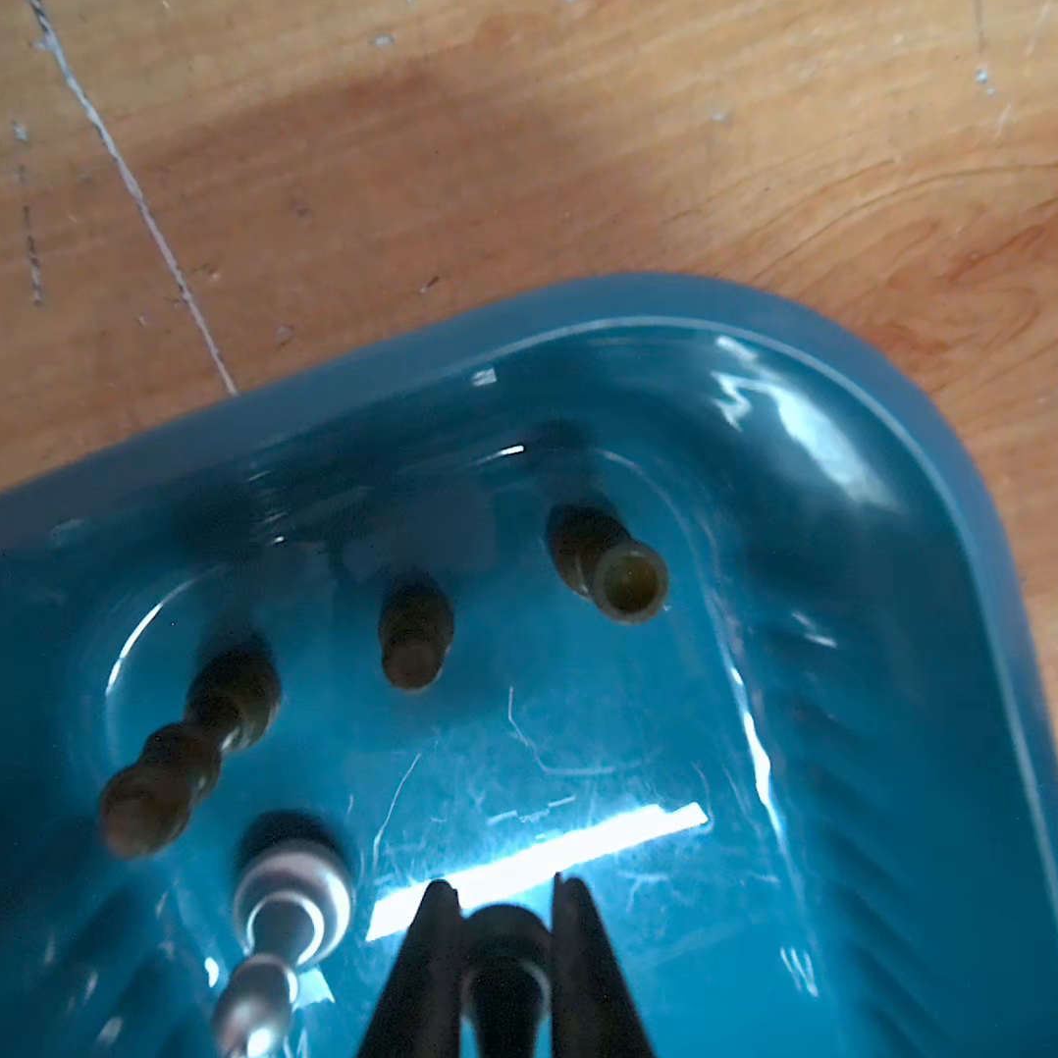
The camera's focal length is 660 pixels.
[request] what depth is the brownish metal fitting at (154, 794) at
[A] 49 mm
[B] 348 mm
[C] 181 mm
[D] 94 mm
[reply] D
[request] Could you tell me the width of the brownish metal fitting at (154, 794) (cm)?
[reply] 1.2 cm
